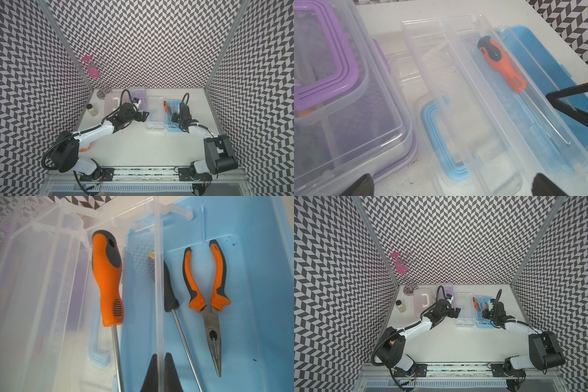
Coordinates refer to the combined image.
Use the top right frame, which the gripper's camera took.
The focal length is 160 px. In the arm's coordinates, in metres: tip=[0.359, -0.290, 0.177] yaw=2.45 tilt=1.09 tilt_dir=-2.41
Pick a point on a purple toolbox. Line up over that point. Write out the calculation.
Purple toolbox: at (302, 82)
Going straight down, the gripper lands at: (410, 188)
Error right in the picture ≈ -0.109 m
Error up in the picture ≈ 0.062 m
Picture right, in the arm's axes = (cos(yaw), sin(yaw)) = (cos(2.45), sin(2.45)) = (-0.770, 0.638)
Picture up, in the arm's axes = (-sin(yaw), cos(yaw)) = (-0.638, -0.770)
Move = error right * picture right + error up * picture up = -0.109 * (-0.770, 0.638) + 0.062 * (-0.638, -0.770) = (0.044, -0.117) m
Target = tip + move = (0.359, -0.290) + (0.044, -0.117) = (0.403, -0.407) m
Length of the move = sqrt(0.044^2 + (-0.117)^2) = 0.125 m
Already lined up (within 0.02 m)? 0.125 >= 0.02, so no
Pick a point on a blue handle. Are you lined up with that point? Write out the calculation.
Blue handle: at (439, 140)
Going straight down, the gripper lands at: (410, 188)
Error right in the picture ≈ 0.037 m
Error up in the picture ≈ 0.060 m
Picture right, in the arm's axes = (cos(yaw), sin(yaw)) = (cos(2.45), sin(2.45)) = (-0.770, 0.638)
Picture up, in the arm's axes = (-sin(yaw), cos(yaw)) = (-0.638, -0.770)
Move = error right * picture right + error up * picture up = 0.037 * (-0.770, 0.638) + 0.060 * (-0.638, -0.770) = (-0.067, -0.023) m
Target = tip + move = (0.359, -0.290) + (-0.067, -0.023) = (0.292, -0.313) m
Length of the move = sqrt((-0.067)^2 + (-0.023)^2) = 0.071 m
Lined up (within 0.02 m)? 0.071 >= 0.02, so no
